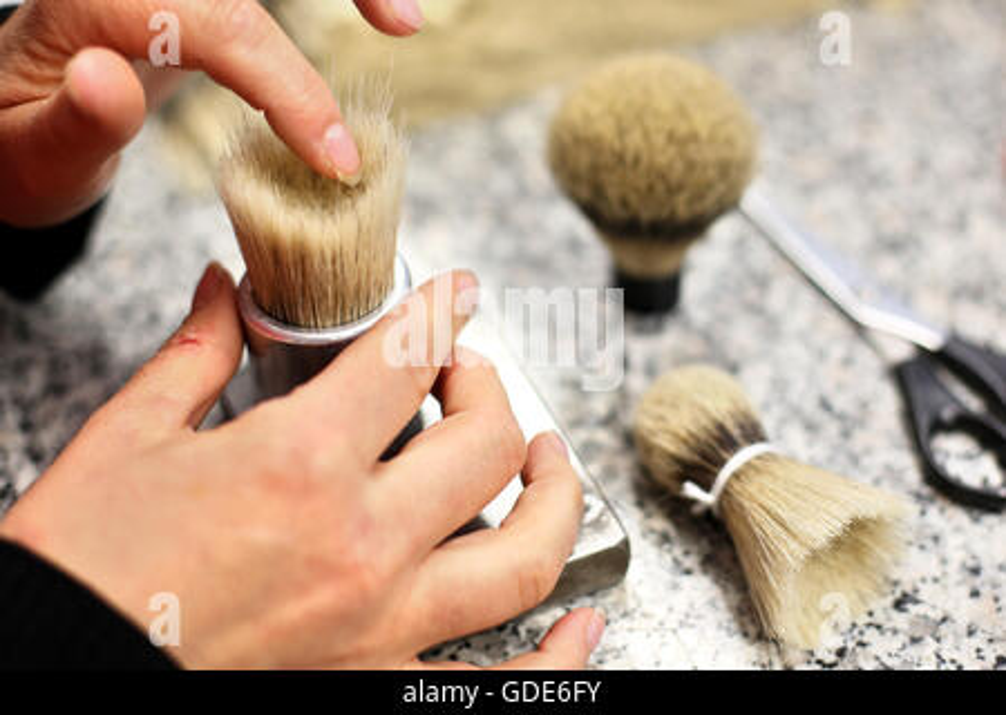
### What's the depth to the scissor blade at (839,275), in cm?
The camera is 37.6 cm from the scissor blade at (839,275).

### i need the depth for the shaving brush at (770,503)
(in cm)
Close to 31.2 cm.

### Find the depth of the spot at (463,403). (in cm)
Close to 30.5 cm.

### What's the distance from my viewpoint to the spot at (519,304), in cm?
It's 39.7 cm away.

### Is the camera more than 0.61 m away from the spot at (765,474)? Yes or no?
No

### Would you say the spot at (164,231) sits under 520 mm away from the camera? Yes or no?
Yes

